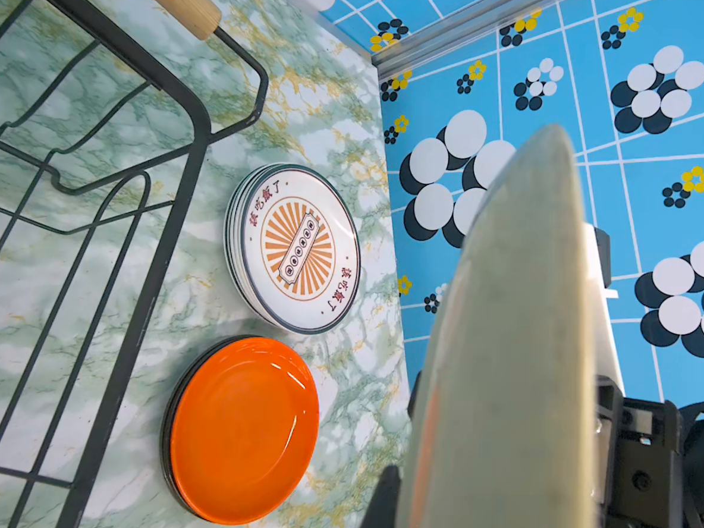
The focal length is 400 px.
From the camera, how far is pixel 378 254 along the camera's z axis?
0.639 meters

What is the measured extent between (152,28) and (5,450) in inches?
13.35

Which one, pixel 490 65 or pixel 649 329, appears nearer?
pixel 649 329

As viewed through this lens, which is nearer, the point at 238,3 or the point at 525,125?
the point at 238,3

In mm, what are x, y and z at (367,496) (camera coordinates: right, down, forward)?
(26, 291, 543)

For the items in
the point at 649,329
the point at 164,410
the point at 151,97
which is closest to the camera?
the point at 164,410

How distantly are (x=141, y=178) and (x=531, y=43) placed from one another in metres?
0.571

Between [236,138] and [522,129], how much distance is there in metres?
0.424

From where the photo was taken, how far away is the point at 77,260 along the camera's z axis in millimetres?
329

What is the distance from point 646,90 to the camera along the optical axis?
48.8cm

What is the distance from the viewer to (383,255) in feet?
2.131

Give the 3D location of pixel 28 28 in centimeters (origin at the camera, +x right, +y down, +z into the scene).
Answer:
(-23.3, -16.2, 33.8)

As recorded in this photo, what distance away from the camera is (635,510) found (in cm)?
12.8

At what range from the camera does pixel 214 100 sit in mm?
451

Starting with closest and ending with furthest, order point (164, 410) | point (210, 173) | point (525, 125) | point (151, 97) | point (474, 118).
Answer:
point (164, 410), point (151, 97), point (210, 173), point (525, 125), point (474, 118)

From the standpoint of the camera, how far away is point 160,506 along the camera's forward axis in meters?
0.361

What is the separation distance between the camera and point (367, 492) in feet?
1.795

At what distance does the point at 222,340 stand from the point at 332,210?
0.637ft

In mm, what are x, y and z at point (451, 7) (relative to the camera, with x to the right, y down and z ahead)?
(165, -394, 631)

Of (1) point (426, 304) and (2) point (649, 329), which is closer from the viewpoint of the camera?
(2) point (649, 329)

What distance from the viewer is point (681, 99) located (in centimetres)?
46.1

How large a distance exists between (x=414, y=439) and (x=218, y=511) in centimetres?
35.4

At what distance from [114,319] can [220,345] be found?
0.085 metres
